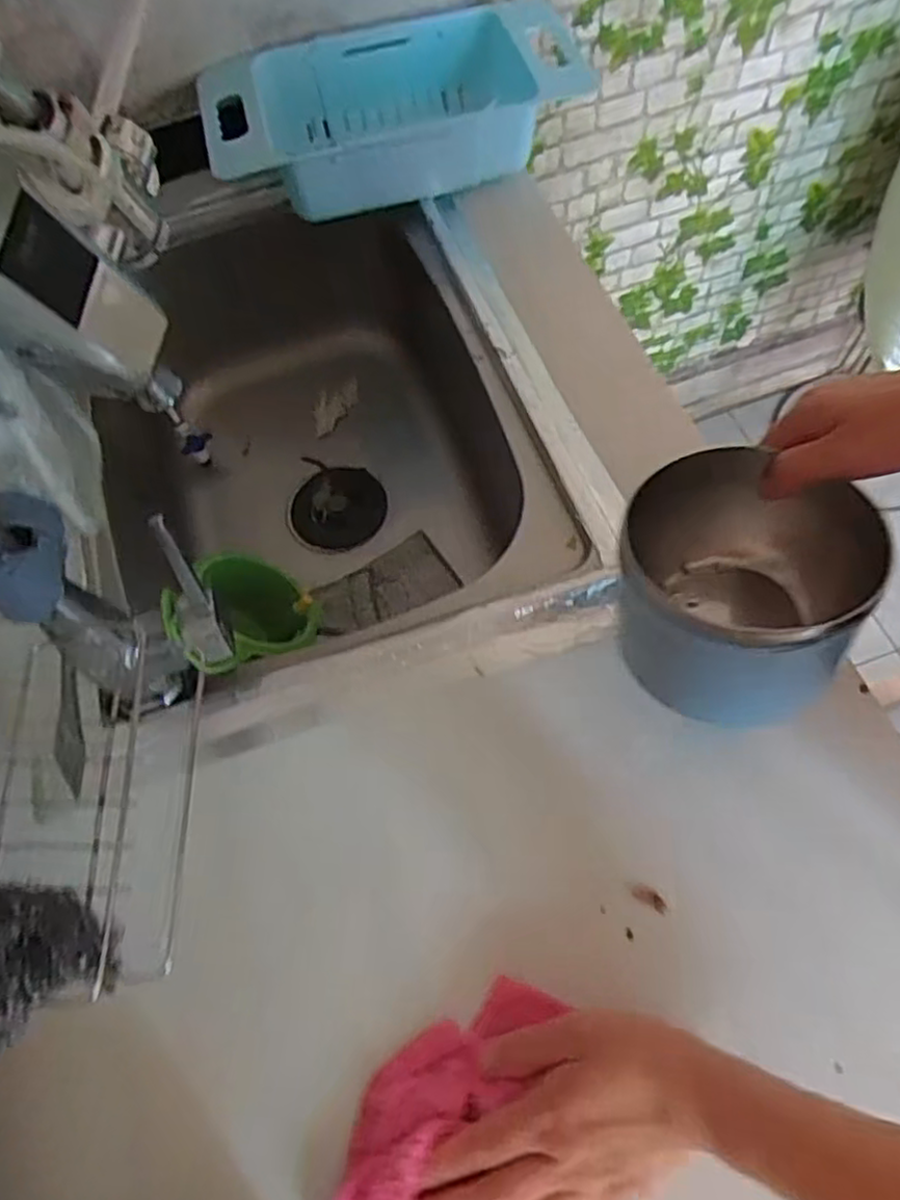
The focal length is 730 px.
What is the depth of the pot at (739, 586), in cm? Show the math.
Edges: (753, 446), (753, 725)
Actual size ≈ 15.9 cm
Size in the image = 725 - 446 = 279 px
Depth = focal length × actual size / size in the image = 730 × 15.9 / 279 = 41.6 cm
